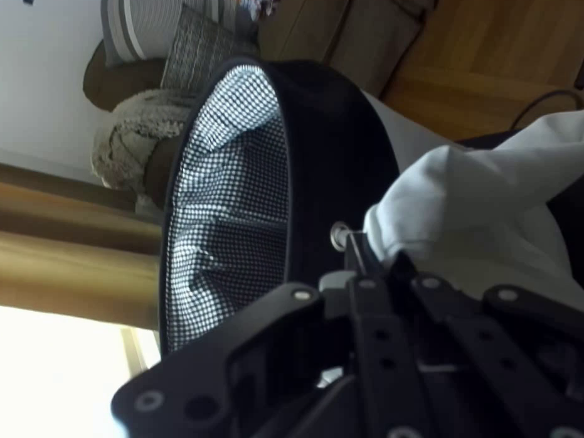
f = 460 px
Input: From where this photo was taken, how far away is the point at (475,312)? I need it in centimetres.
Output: The camera is 11.4 centimetres from the point at (475,312).
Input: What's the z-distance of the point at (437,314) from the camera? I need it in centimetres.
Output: That's 11.1 centimetres.
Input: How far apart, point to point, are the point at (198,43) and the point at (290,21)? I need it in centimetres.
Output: About 31.0 centimetres.
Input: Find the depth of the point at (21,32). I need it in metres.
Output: 1.779 metres, roughly.
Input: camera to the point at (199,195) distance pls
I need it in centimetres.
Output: Roughly 62.1 centimetres.
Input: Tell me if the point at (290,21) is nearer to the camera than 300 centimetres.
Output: Yes
